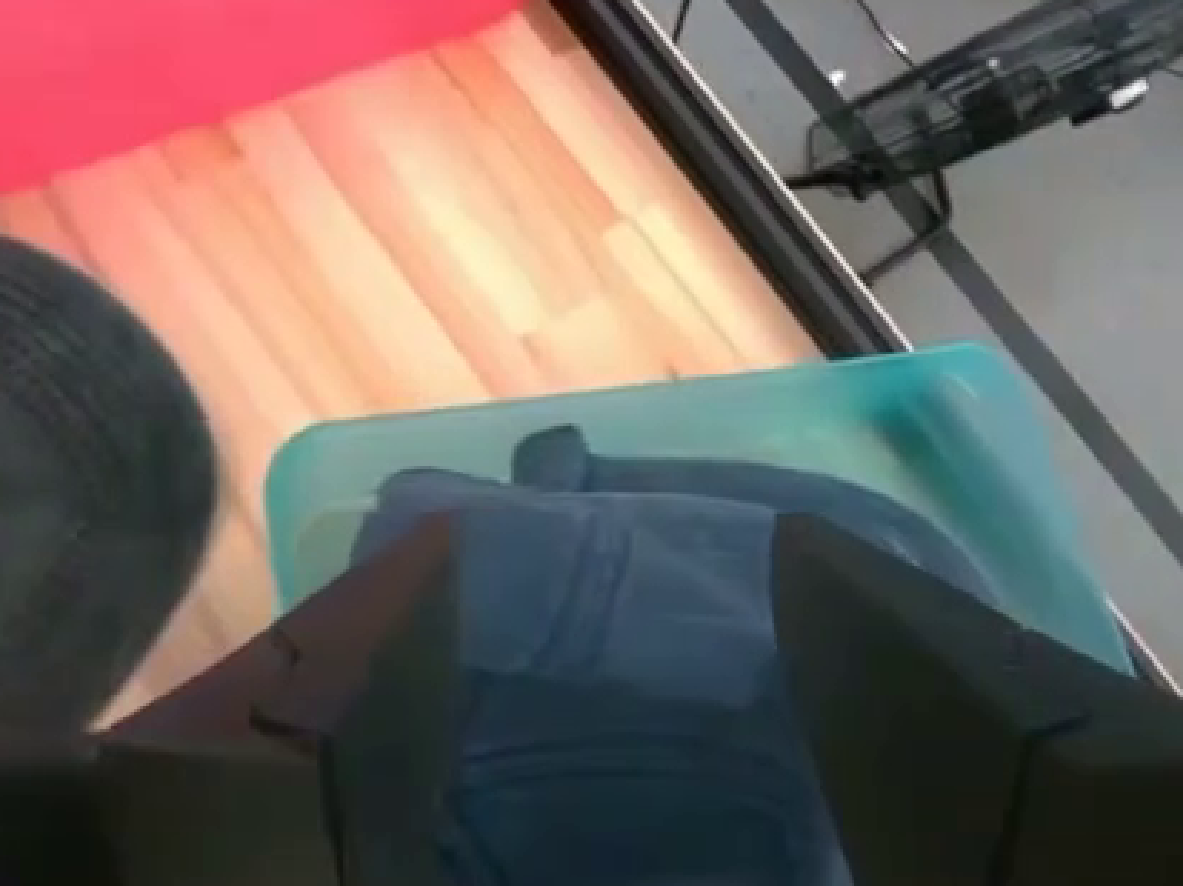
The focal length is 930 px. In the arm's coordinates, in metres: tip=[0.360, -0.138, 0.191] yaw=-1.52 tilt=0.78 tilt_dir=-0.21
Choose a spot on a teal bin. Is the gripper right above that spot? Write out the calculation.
Teal bin: at (910, 424)
Spot straight below the gripper: (474, 650)
Gap right in the image ≈ 0.174 m
Gap up in the image ≈ 0.093 m
Image right, in the arm's axes = (cos(yaw), sin(yaw)) = (cos(-1.52), sin(-1.52)) = (0.051, -0.999)
Image up, in the arm's axes = (-sin(yaw), cos(yaw)) = (0.999, 0.051)
Move = gap right × image right + gap up × image up = 0.174 × (0.051, -0.999) + 0.093 × (0.999, 0.051) = (0.102, -0.169) m
Goal = tip + move = (0.360, -0.138) + (0.102, -0.169) = (0.462, -0.307) m
Distance to move = √(0.102² + (-0.169)²) = 0.197 m
Lined up (within 0.02 m)? 0.197 ≥ 0.02, so no
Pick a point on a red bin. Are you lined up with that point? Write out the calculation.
Red bin: at (67, 12)
Spot straight below the gripper: (474, 650)
Gap right in the image ≈ -0.144 m
Gap up in the image ≈ 0.240 m
Image right, in the arm's axes = (cos(yaw), sin(yaw)) = (cos(-1.52), sin(-1.52)) = (0.051, -0.999)
Image up, in the arm's axes = (-sin(yaw), cos(yaw)) = (0.999, 0.051)
Move = gap right × image right + gap up × image up = -0.144 × (0.051, -0.999) + 0.240 × (0.999, 0.051) = (0.232, 0.156) m
Goal = tip + move = (0.360, -0.138) + (0.232, 0.156) = (0.592, 0.018) m
Distance to move = √(0.232² + 0.156²) = 0.280 m
Lined up (within 0.02 m)? 0.280 ≥ 0.02, so no
